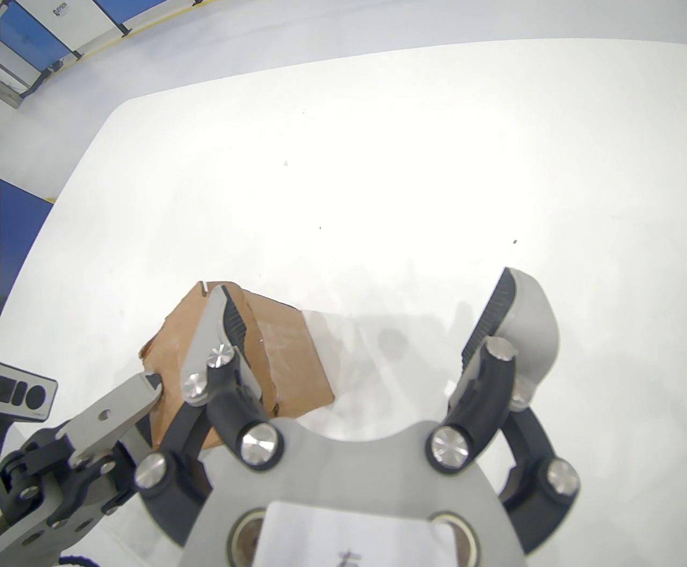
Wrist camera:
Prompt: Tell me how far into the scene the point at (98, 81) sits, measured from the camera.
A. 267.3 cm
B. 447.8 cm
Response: A

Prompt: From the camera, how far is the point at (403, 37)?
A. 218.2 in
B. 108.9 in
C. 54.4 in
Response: C

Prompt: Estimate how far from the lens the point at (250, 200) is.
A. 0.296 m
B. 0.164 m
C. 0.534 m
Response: A

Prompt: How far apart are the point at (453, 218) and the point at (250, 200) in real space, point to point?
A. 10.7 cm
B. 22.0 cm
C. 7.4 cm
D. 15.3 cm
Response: B

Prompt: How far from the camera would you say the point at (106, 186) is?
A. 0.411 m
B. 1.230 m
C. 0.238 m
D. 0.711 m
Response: A

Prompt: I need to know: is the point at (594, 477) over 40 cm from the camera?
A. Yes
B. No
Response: B

